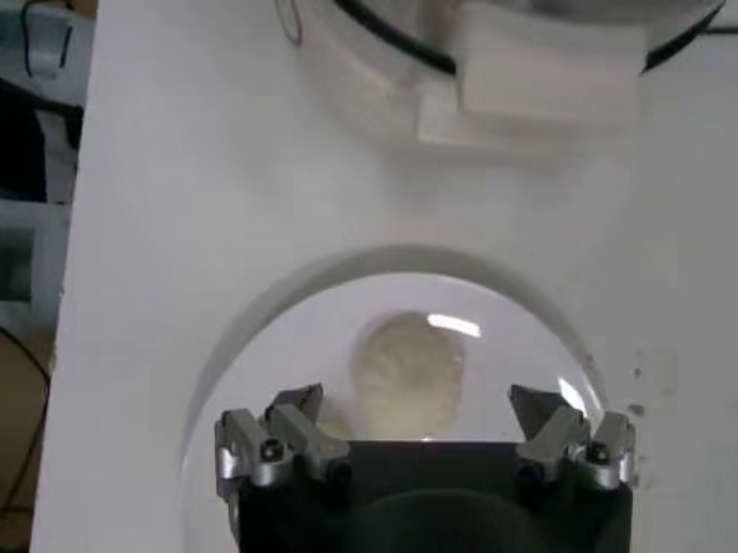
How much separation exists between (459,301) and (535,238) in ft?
0.301

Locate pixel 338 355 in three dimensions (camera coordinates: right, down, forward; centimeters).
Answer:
(-2.1, 5.6, 35.4)

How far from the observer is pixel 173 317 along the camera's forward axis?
36.0 cm

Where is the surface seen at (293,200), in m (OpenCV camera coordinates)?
(-0.057, -0.057, 0.377)

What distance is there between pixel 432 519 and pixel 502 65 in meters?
0.165

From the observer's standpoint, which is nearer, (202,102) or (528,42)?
(528,42)

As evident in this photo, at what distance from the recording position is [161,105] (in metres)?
0.378

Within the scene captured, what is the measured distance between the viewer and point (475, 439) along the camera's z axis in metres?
0.374

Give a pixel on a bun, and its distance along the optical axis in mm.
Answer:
(409, 371), 361 mm

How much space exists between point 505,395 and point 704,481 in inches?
7.29

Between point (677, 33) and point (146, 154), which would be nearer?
point (677, 33)

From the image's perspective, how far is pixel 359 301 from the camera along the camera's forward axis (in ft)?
1.144

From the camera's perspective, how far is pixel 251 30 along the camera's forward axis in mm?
389

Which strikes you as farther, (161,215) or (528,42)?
(161,215)

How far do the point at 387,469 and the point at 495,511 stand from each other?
36mm

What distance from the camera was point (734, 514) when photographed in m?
0.381

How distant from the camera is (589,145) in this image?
15.80 inches

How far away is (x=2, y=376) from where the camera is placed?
1.000 meters
